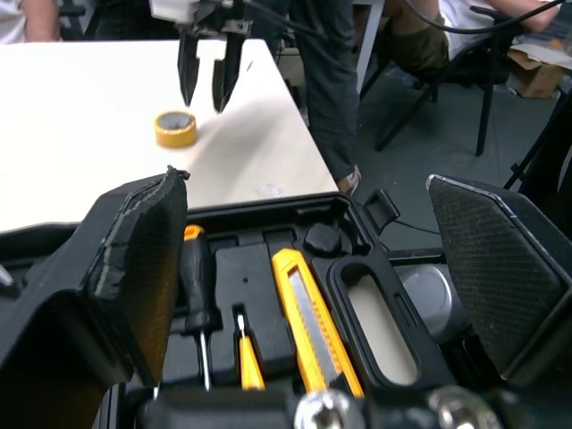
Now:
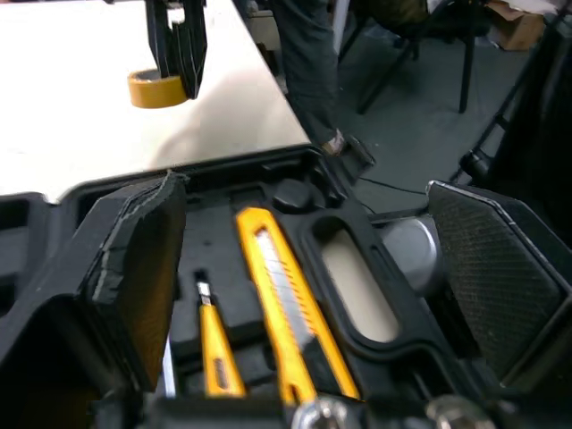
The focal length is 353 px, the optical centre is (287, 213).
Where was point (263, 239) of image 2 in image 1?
[295, 279]
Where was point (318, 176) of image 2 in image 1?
[347, 223]
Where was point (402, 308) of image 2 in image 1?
[422, 355]
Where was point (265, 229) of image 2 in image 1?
[297, 270]
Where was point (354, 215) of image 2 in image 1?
[379, 263]
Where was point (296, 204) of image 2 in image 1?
[325, 248]
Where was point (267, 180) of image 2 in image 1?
[299, 223]
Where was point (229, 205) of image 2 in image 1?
[265, 245]
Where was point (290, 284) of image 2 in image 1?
[319, 324]
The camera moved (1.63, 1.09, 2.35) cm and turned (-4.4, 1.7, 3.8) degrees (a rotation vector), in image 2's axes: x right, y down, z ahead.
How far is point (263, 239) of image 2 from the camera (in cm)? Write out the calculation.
Same point in image 1: (295, 279)
Lens distortion: small
Without the rotation = (295, 279) rotated by (4.4, -1.7, -3.8) degrees = (288, 251)
Parallax in x = 288 - 263 = 25 px
Pixels from centre = 288 - 287 = 1 px
Depth = (focal length · move right - pixels from centre · move ahead) / parallax = (353 · 1.63 - 1 · 2.35) / 25 = (575.39 - 2.35) / 25 = 573.04 / 25 = 22.9 cm
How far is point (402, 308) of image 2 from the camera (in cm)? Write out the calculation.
Same point in image 1: (422, 355)
Lens distortion: small
Without the rotation = (422, 355) rotated by (4.4, -1.7, -3.8) degrees = (415, 315)
Parallax in x = 415 - 402 = 13 px
Pixels from centre = 415 - 287 = 128 px
Depth = (focal length · move right - pixels from centre · move ahead) / parallax = (353 · 1.63 - 128 · 2.35) / 13 = (575.39 - 300.8) / 13 = 274.59 / 13 = 21.1 cm
